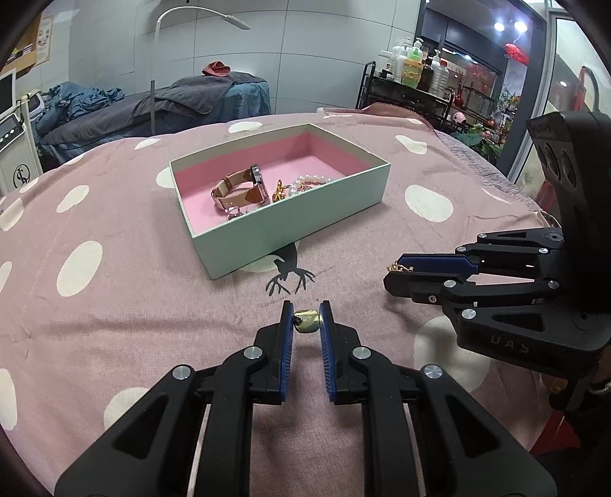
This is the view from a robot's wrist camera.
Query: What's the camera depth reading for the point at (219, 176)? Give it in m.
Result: 0.27
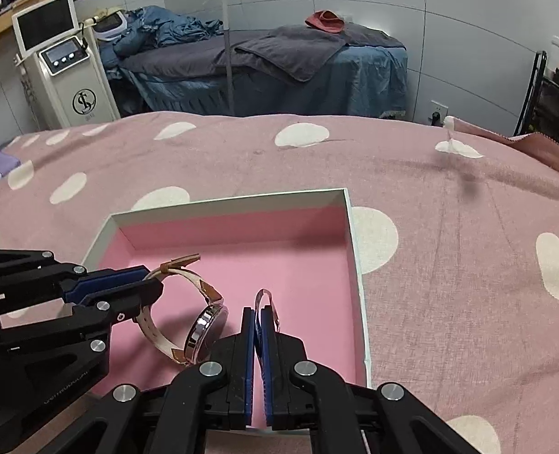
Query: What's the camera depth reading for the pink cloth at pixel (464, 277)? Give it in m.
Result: 0.17
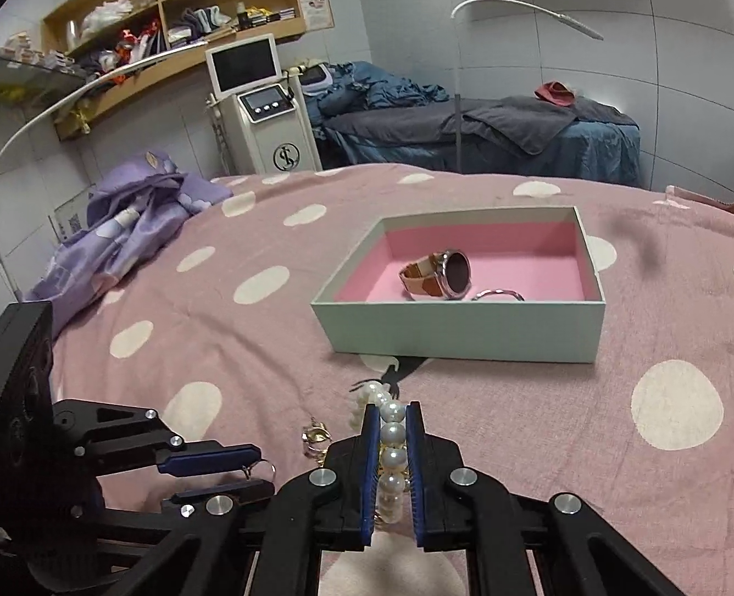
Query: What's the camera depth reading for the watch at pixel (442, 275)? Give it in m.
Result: 0.26
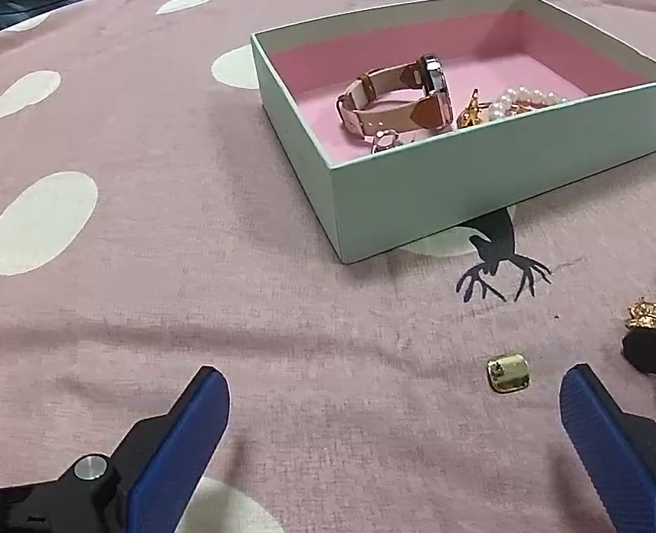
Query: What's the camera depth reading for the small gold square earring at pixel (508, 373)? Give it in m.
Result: 0.14
